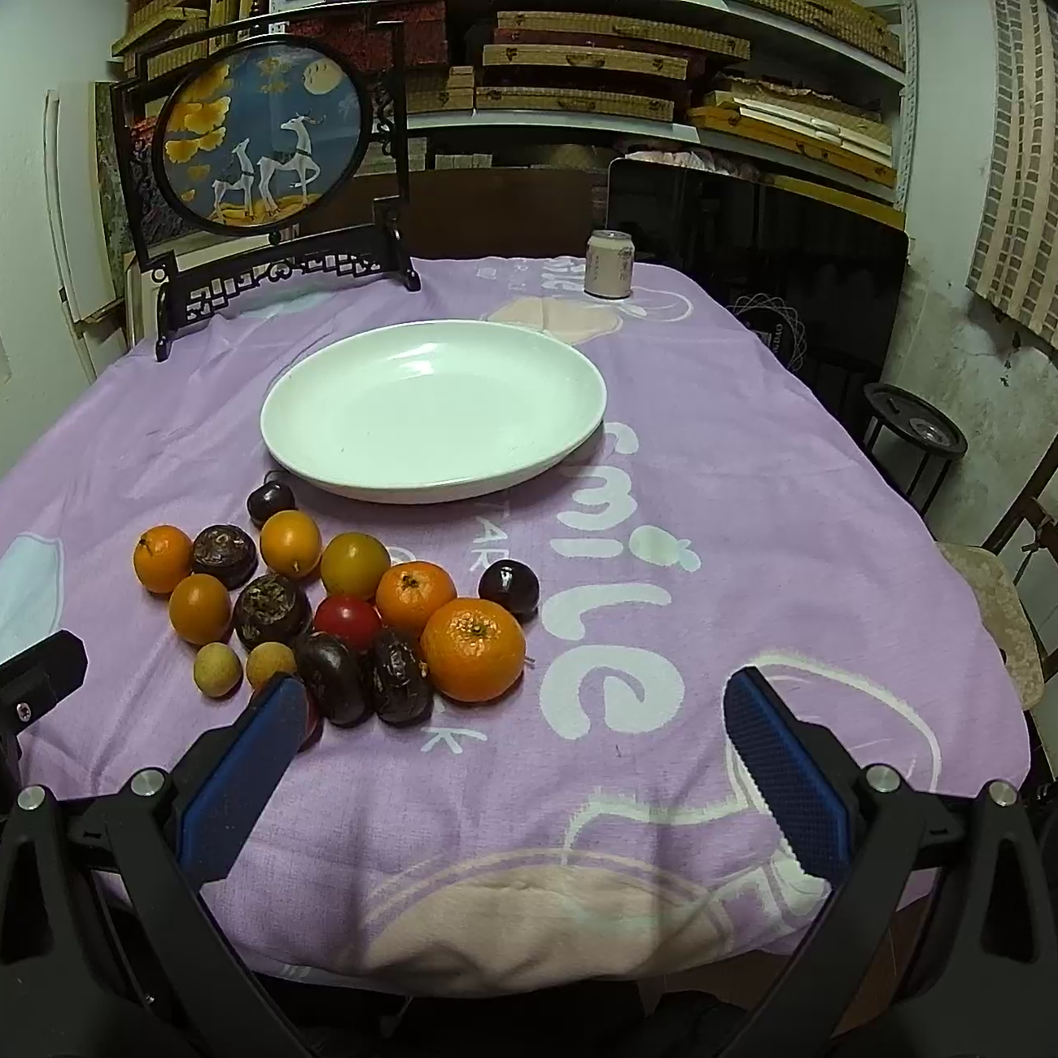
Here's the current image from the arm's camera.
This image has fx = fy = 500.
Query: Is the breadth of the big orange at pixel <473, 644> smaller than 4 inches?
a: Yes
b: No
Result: a
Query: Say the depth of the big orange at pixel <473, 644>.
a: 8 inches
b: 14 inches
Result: a
